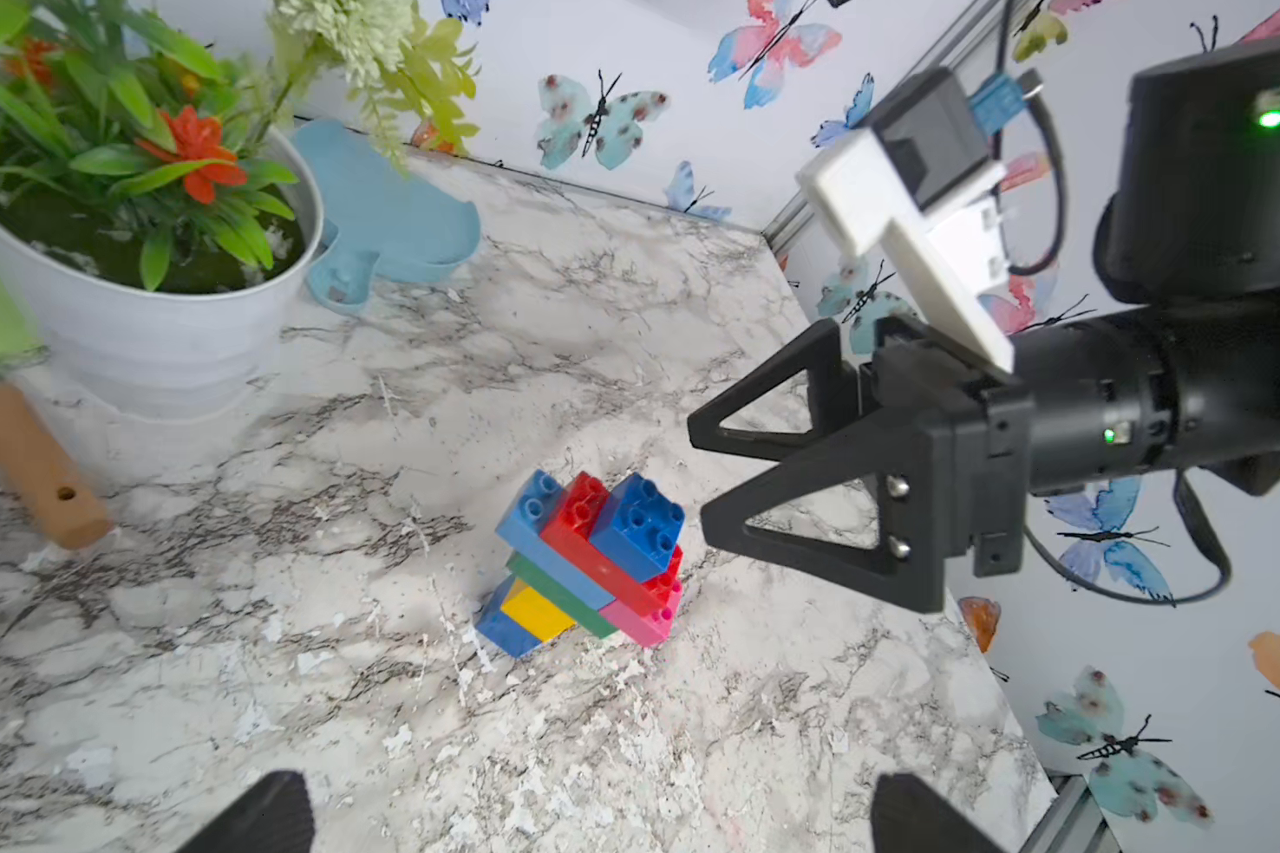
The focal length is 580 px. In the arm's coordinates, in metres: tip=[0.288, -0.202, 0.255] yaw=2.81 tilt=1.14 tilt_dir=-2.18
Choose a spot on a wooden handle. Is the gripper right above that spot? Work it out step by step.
Wooden handle: at (72, 517)
Going straight down, the gripper lands at: (313, 852)
Gap right in the image ≈ -0.133 m
Gap up in the image ≈ 0.113 m
Image right, in the arm's axes = (cos(yaw), sin(yaw)) = (cos(2.81), sin(2.81)) = (-0.946, 0.326)
Image up, in the arm's axes = (-sin(yaw), cos(yaw)) = (-0.326, -0.946)
Move = gap right · image right + gap up · image up = -0.133 · (-0.946, 0.326) + 0.113 · (-0.326, -0.946) = (0.089, -0.150) m
New position = tip + move = (0.288, -0.202) + (0.089, -0.150) = (0.377, -0.352) m
Length of the move = √(0.089² + (-0.150)²) = 0.174 m
Lined up (within 0.02 m)? 0.174 ≥ 0.02, so no
